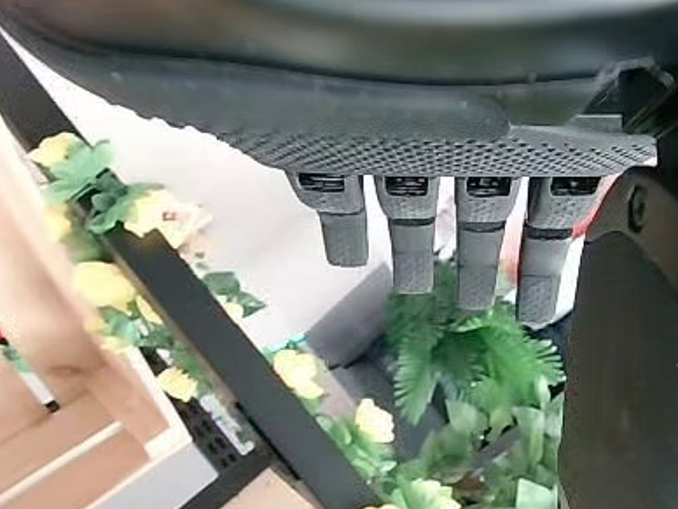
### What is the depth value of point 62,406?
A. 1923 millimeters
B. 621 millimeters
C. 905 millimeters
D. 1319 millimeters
B

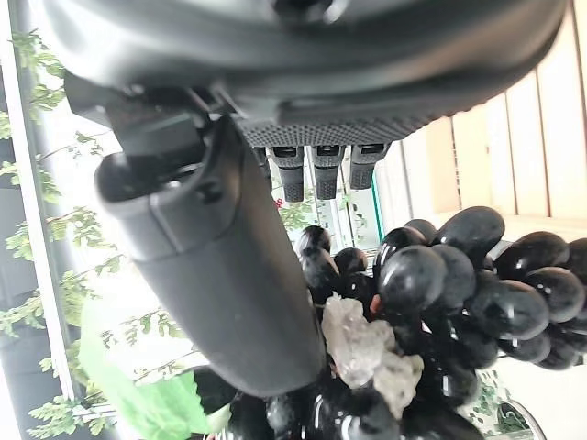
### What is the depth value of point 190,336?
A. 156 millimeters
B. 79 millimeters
B

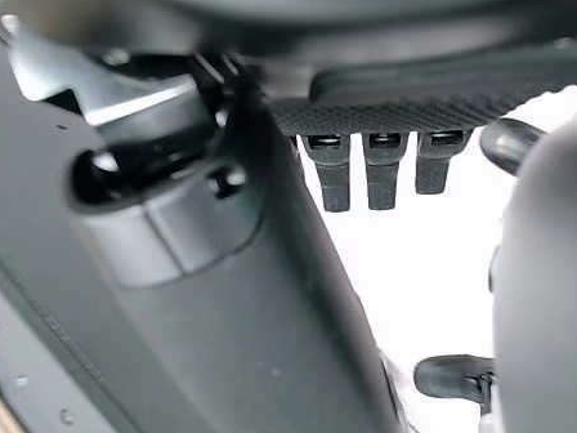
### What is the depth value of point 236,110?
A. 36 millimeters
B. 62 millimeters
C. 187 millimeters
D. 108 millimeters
B

